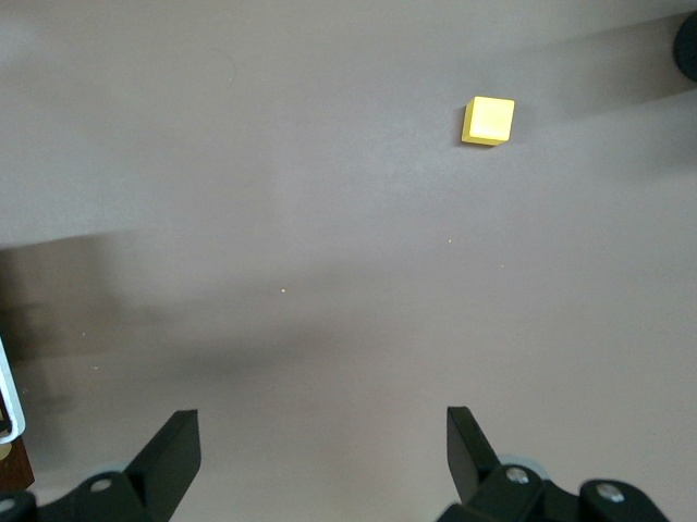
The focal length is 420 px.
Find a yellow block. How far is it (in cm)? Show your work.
Position in the image: (487, 114)
Endpoints: (465, 117), (511, 124)
Size in the image = sqrt((511 - 465)^2 + (124 - 117)^2) = 47 px
True size ≈ 5.5 cm
Depth = focal length * true size / size in the image = 420 * 5.5 / 47 = 49.1 cm
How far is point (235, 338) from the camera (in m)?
0.618
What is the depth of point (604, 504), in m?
0.092
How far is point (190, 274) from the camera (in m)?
0.607
